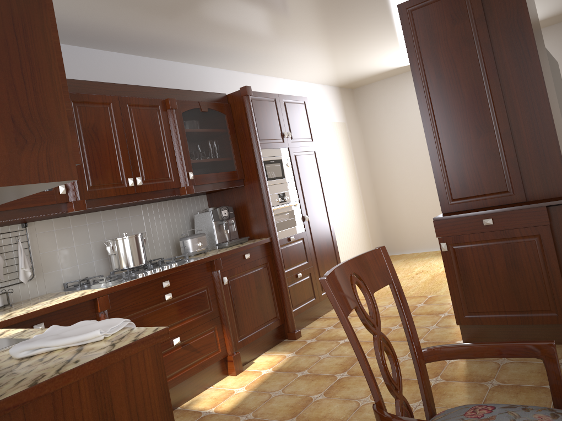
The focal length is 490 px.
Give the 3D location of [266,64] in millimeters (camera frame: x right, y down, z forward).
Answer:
(-141, -1467, 4782)

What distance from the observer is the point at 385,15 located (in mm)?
4000

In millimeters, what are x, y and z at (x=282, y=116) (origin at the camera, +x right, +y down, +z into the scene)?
(17, -848, 4332)

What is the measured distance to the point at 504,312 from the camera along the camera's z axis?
9.42 feet

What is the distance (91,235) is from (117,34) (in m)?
1.40

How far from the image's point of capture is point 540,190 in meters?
2.83

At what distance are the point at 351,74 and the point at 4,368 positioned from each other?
211 inches

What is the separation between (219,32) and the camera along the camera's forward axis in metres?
3.65

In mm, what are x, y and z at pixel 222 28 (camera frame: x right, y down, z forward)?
(-439, -1374, 3577)

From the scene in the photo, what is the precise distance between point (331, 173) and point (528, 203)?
136 inches

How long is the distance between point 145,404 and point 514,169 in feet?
8.01

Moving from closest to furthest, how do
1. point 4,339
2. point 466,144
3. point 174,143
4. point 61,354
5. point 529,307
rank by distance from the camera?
1. point 61,354
2. point 4,339
3. point 529,307
4. point 466,144
5. point 174,143

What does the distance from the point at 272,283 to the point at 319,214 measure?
3.25 ft

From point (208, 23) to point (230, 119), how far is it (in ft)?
2.59

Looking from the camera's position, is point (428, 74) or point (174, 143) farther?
point (174, 143)

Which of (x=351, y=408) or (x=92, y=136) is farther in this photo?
(x=92, y=136)

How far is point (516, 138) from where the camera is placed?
2855mm

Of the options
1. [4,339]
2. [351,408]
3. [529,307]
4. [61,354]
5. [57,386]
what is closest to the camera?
[57,386]

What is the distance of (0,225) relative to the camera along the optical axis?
266 cm

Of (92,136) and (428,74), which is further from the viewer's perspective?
(428,74)

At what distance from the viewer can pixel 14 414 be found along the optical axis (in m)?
1.06

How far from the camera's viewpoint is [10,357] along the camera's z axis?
1.42 metres

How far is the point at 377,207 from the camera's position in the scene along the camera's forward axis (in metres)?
7.04
